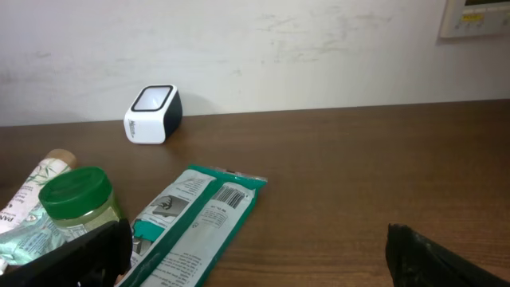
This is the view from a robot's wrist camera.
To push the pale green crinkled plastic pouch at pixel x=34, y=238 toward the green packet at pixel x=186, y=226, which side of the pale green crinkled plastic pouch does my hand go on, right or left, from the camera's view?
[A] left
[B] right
[A] left
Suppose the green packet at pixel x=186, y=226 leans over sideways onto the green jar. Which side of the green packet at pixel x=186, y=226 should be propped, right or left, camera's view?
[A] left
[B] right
[A] left
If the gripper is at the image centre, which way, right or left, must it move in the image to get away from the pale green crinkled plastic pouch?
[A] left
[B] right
[B] right
